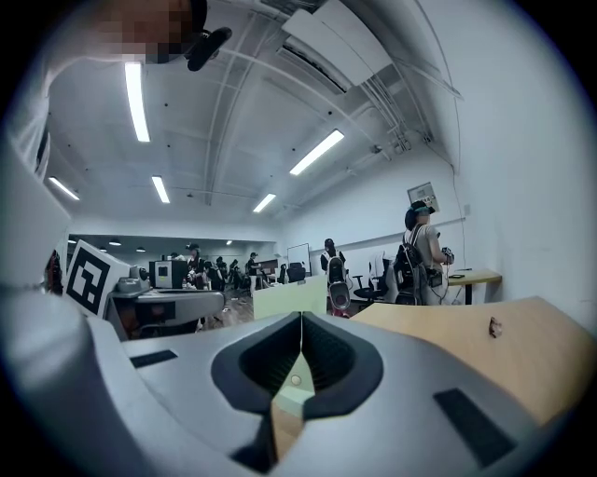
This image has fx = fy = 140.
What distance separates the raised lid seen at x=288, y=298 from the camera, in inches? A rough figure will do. 13 in.
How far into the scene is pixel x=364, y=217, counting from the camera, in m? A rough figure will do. 3.04 m.
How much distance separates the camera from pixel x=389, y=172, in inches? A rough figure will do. 99 in.
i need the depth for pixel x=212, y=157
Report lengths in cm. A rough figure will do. 266 cm.
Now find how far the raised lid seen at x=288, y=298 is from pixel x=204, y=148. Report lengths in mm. 3601 mm.
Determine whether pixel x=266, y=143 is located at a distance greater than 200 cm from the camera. Yes.
